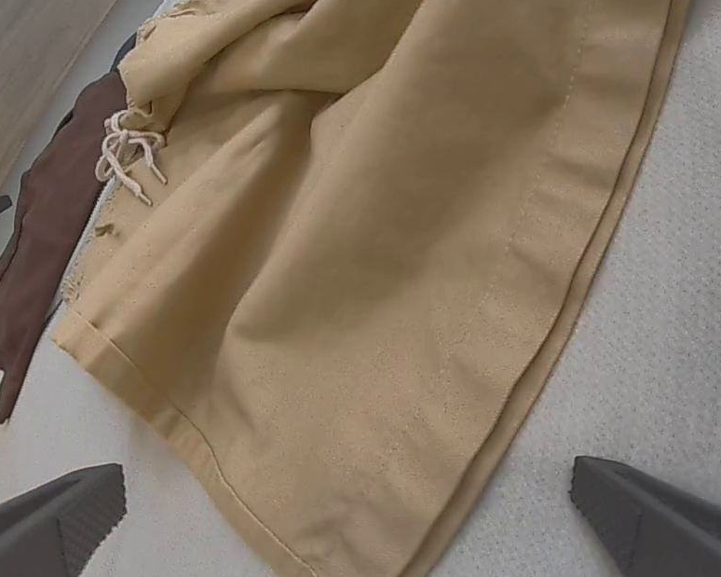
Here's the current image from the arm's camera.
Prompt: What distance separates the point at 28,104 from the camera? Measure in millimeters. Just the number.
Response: 817

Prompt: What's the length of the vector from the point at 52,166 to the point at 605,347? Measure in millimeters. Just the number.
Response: 592

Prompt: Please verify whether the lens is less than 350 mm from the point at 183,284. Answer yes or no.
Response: Yes.

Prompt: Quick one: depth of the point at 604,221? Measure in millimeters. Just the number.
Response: 100

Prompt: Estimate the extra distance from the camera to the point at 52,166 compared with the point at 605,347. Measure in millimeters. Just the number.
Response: 401

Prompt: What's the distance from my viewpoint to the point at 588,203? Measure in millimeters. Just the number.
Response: 104

